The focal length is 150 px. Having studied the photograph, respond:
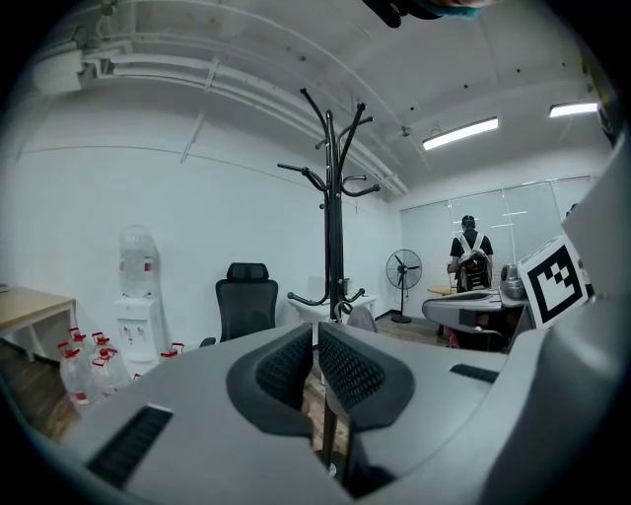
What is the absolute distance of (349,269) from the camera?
2.415 meters

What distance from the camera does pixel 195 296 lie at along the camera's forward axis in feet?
3.743

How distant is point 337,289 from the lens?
0.416 m

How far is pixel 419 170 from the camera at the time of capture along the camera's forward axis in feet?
9.584

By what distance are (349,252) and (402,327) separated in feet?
5.865

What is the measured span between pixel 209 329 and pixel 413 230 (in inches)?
158.19

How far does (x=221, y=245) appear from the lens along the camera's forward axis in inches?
52.14

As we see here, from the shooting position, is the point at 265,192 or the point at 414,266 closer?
the point at 265,192

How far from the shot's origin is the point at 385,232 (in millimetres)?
3291

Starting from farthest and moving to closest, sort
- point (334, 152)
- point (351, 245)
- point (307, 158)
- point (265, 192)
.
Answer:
point (351, 245) > point (307, 158) > point (265, 192) > point (334, 152)

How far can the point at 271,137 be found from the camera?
1726 millimetres

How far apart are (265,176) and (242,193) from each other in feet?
1.293

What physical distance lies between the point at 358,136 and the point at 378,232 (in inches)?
79.73

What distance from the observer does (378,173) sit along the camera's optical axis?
2.518 metres

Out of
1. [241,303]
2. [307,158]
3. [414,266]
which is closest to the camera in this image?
[241,303]

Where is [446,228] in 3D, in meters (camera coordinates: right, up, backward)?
(2.747, 0.492, -2.524)

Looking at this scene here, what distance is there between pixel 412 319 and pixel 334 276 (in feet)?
11.077

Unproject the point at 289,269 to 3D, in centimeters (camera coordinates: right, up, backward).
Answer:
(-31.0, -21.7, -176.6)

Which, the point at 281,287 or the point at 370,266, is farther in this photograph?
the point at 370,266

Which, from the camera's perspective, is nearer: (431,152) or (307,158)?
(307,158)

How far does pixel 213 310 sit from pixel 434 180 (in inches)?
179.37

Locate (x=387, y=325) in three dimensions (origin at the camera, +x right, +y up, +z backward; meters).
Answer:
(1.416, -1.449, -2.563)

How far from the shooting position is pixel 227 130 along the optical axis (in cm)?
135.1
